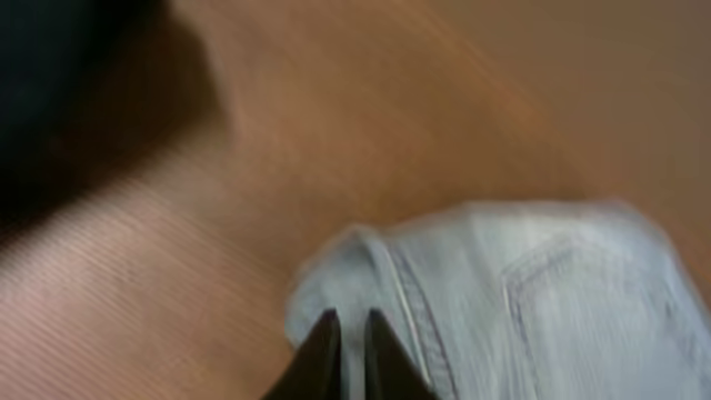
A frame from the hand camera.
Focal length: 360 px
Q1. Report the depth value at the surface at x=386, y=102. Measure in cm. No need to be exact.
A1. 23

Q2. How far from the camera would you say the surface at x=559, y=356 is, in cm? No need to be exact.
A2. 21

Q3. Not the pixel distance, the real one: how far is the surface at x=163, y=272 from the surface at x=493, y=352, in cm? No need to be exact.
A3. 17

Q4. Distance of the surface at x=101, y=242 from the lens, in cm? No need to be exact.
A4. 14

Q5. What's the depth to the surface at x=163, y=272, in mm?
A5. 149

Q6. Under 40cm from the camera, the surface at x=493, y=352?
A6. yes

